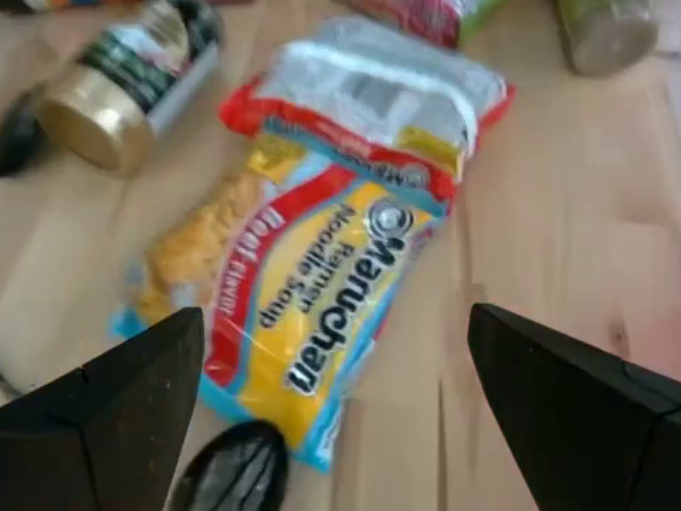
The distance from the camera to the gold-lidded jar at <129, 85> is 0.233 m.
The spot at <63, 243> sits 0.241 m from the camera.
From the look of it, the spot at <405, 406> is 0.210 m from the camera.
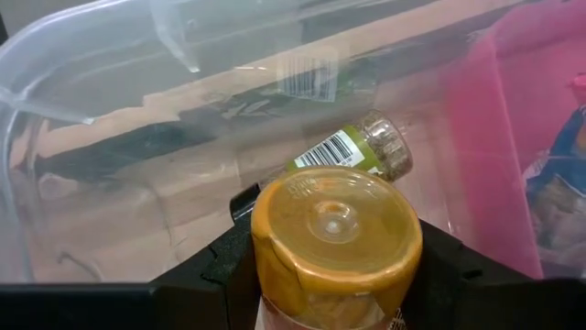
The distance from the camera to the jar at <330, 247> is 0.073 m.
The spot at <440, 312> sits 0.067 m from the camera.
From the look of it, the spot at <273, 24> is 0.203 m from the camera.
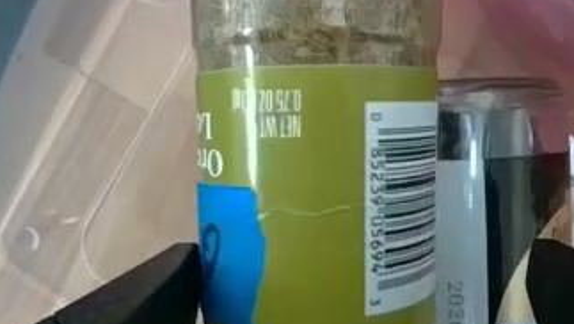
The distance from the camera to the dark jar at <521, 266> is 0.107 m.
The spice jar at <313, 159> sits 0.087 m from the camera.
From the look of it, the spot at <310, 191> is 0.087 m from the camera.
